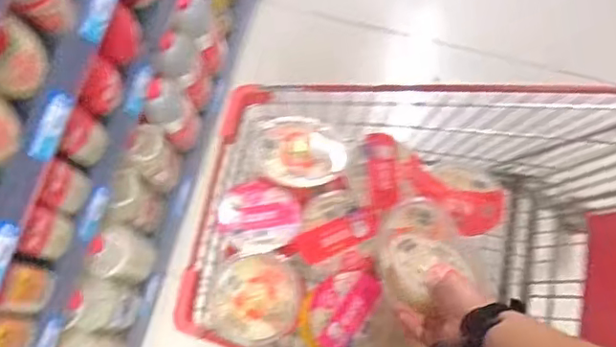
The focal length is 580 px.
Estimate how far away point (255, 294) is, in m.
0.796
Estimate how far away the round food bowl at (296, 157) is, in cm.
91.8
